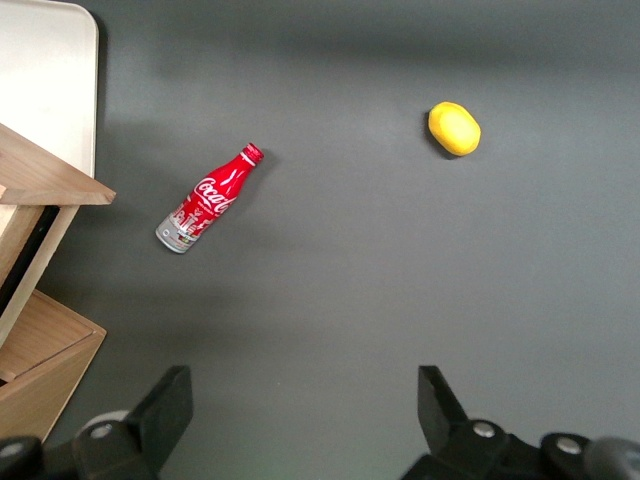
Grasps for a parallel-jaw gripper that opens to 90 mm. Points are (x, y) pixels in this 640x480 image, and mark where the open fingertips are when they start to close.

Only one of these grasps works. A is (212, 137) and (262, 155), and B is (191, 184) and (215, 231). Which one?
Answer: B

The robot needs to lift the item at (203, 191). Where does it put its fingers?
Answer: [[197, 179], [232, 214]]

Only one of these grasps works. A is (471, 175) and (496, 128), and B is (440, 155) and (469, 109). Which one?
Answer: B

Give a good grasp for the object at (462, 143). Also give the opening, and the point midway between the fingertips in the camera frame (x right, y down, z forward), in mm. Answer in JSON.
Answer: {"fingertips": [[432, 148], [470, 111]], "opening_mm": 75, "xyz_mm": [186, -162, 562]}

